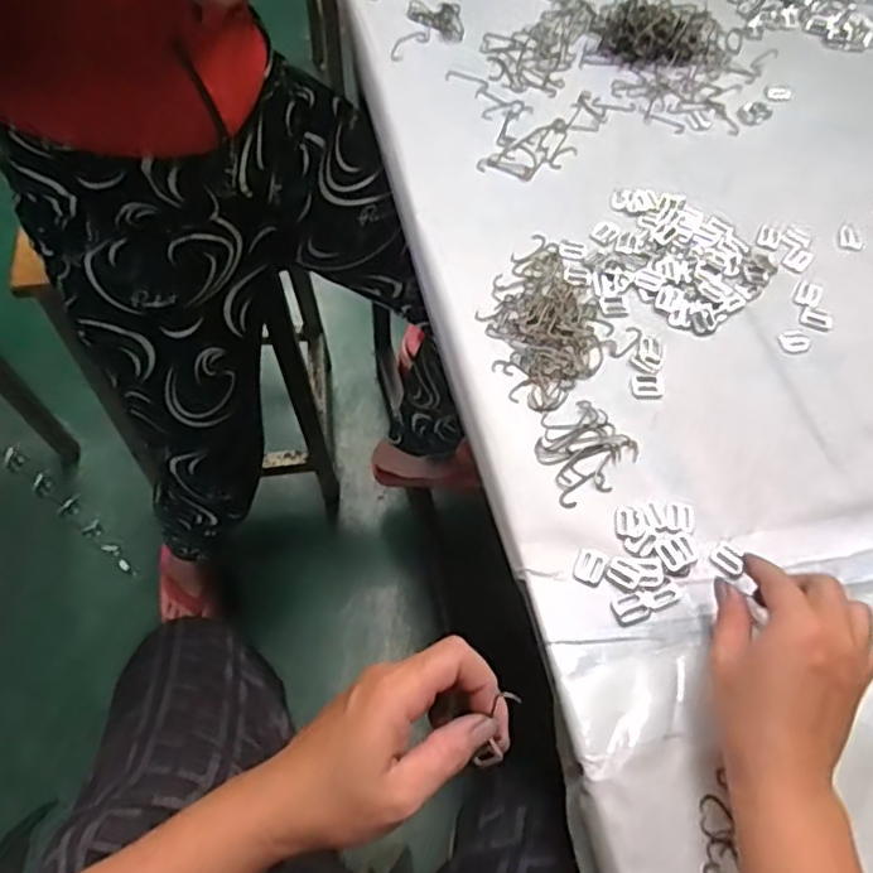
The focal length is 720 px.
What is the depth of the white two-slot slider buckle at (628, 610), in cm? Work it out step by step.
Opposite edges: (615, 619), (647, 606)
Physical size ≈ 2.2 cm
Apparent size = sqrt((647 - 615)^2 + (619 - 606)^2) = 35 px
Depth = focal length * physical size / apparent size = 720 * 2.2 / 35 = 45.3 cm
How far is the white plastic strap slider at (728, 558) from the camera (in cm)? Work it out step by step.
Opposite edges: (713, 548), (742, 573)
Physical size ≈ 2.5 cm
Apparent size = sqrt((742 - 713)^2 + (573 - 548)^2) = 38 px
Depth = focal length * physical size / apparent size = 720 * 2.5 / 38 = 47.4 cm
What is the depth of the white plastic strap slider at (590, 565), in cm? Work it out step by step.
Opposite edges: (596, 549), (584, 584)
Physical size ≈ 2.4 cm
Apparent size = sqrt((596 - 584)^2 + (584 - 549)^2) = 37 px
Depth = focal length * physical size / apparent size = 720 * 2.4 / 37 = 46.7 cm
